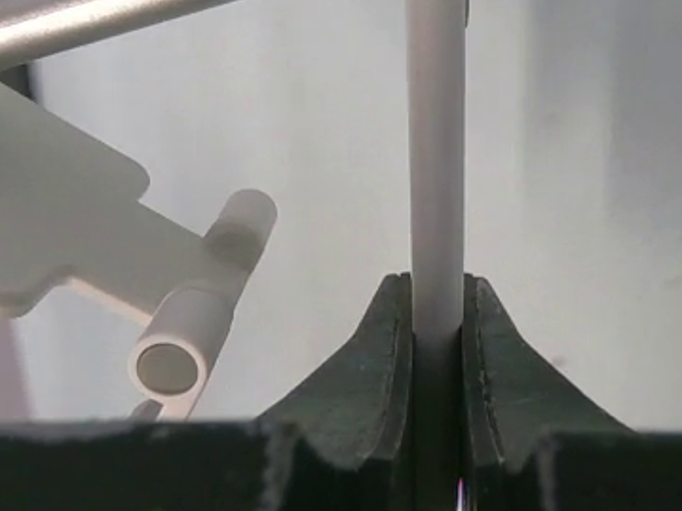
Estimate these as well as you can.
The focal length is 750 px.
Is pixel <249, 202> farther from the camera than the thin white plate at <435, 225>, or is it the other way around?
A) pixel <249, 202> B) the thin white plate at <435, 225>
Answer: A) pixel <249, 202>
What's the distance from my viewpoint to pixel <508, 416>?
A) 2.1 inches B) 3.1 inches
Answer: B) 3.1 inches
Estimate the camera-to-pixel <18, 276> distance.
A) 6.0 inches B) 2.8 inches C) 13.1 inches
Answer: A) 6.0 inches
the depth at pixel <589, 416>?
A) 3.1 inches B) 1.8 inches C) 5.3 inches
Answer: A) 3.1 inches
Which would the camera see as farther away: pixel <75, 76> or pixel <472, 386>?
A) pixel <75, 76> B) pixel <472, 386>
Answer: A) pixel <75, 76>
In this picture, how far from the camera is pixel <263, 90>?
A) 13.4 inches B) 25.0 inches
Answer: A) 13.4 inches
